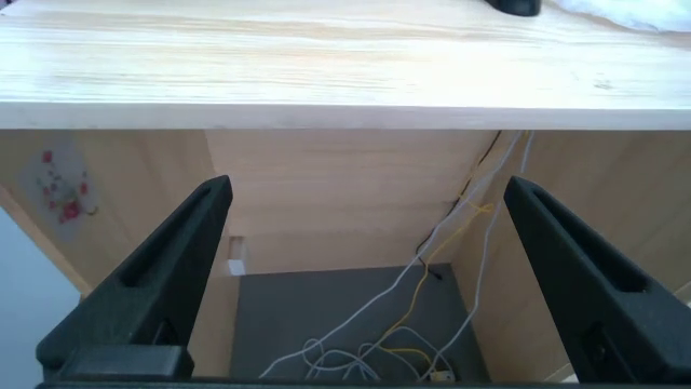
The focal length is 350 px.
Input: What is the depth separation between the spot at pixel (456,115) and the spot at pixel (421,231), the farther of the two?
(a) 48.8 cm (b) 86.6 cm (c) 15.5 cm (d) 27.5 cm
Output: (b)
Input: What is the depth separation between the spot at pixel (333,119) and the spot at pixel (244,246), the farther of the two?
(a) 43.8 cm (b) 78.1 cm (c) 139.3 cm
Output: (b)
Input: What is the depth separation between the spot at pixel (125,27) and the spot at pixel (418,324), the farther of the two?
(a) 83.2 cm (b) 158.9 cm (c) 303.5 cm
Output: (a)
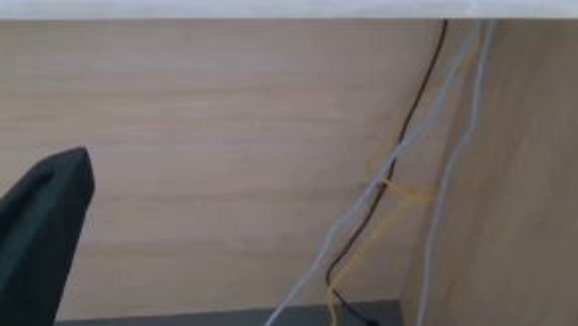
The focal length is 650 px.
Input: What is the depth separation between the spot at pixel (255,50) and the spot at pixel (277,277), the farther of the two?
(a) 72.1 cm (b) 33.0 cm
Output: (b)
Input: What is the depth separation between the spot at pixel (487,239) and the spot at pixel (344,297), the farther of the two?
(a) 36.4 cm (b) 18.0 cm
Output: (a)
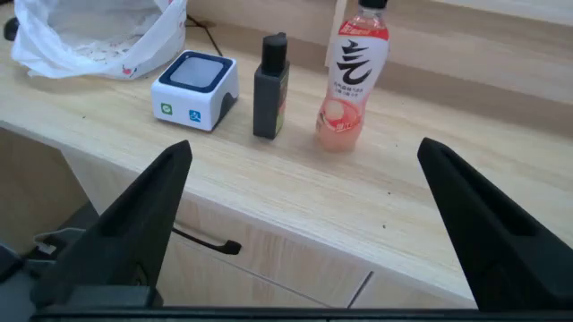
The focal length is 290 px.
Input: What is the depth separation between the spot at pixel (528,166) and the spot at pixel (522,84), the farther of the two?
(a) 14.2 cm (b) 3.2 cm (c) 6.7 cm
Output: (a)
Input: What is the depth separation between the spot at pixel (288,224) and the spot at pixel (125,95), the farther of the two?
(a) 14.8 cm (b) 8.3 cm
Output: (a)
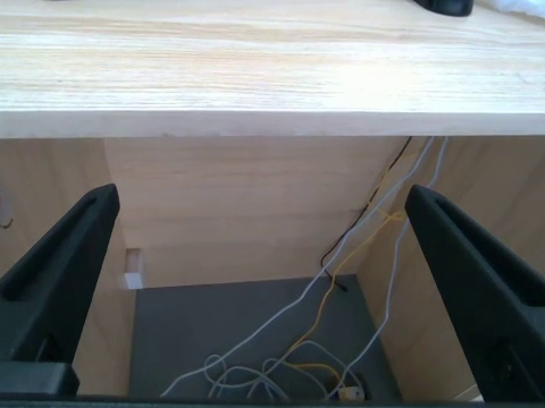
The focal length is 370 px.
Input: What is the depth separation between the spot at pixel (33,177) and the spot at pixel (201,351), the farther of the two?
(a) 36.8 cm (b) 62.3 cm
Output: (b)
